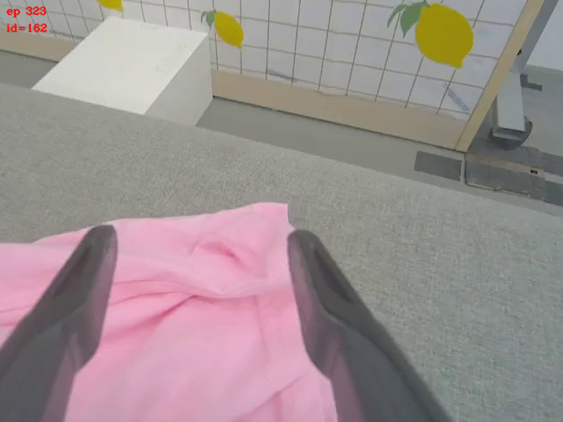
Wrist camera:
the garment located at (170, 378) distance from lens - 0.177 meters
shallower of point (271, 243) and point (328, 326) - point (328, 326)
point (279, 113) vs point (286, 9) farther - point (279, 113)
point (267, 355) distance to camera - 0.190 meters
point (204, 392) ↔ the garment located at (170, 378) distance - 0.015 meters
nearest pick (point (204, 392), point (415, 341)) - point (204, 392)
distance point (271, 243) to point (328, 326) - 0.132 meters
